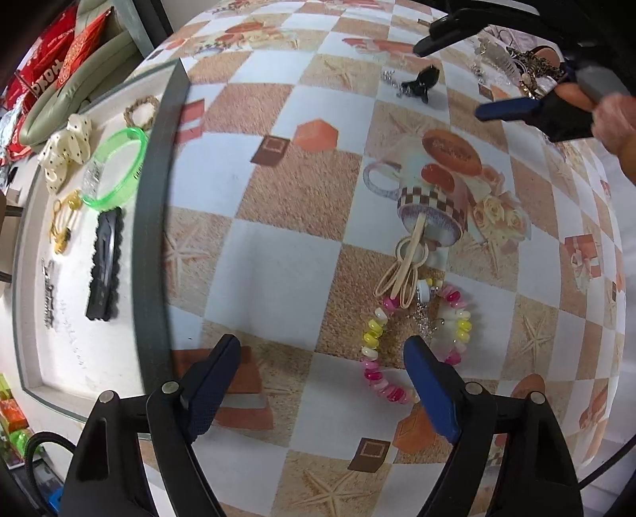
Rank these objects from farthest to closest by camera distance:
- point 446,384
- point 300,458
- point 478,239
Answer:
point 478,239, point 300,458, point 446,384

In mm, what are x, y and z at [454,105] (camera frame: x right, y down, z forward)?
(124, -153, 163)

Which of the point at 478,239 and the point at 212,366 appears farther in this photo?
the point at 478,239

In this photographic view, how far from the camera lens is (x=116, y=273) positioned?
0.412ft

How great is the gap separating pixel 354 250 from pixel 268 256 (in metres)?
0.05

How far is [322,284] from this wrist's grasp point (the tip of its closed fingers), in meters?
0.03

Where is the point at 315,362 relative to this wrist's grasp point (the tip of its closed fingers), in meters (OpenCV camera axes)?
(-0.003, 0.015, -0.002)

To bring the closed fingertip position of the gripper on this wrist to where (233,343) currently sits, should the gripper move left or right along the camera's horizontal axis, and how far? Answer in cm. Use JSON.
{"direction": "left", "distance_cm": 4.0}

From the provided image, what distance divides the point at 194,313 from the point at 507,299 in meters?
0.21

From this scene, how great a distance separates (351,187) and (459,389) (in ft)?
0.41

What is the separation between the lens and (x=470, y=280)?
13.7 centimetres

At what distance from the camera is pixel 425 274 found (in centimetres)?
13.7

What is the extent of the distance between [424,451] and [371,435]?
0.140 feet

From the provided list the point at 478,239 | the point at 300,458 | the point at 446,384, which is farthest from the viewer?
the point at 478,239

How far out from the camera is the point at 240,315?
0.13 meters

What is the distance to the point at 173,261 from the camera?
135 millimetres

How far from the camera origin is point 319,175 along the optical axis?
0.15 metres

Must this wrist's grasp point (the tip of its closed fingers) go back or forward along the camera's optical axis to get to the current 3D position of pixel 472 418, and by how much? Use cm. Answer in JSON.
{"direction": "back", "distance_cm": 7.8}

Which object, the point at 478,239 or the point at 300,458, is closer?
the point at 300,458

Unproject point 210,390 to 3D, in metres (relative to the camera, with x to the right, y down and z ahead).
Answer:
(-0.041, 0.044, 0.076)

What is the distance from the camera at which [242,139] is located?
0.493ft

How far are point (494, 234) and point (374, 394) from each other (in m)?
0.14

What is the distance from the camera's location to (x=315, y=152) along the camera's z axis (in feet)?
0.49

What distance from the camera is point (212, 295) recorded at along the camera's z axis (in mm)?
133

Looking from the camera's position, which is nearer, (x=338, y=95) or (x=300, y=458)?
(x=300, y=458)

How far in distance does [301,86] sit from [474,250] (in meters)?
0.18

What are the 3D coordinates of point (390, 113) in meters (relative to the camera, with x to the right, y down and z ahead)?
(0.054, -0.123, 0.157)
